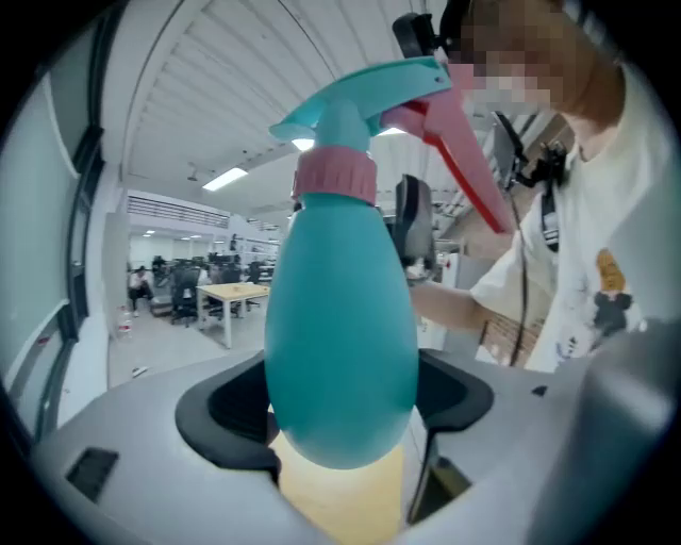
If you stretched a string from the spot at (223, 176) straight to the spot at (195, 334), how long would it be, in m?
2.620m
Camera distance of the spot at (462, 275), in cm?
176.9cm
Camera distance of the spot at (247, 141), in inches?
66.7in
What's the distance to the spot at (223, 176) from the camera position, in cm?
200.3cm
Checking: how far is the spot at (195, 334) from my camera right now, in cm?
203.0cm
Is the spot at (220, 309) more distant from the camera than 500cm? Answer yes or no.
no
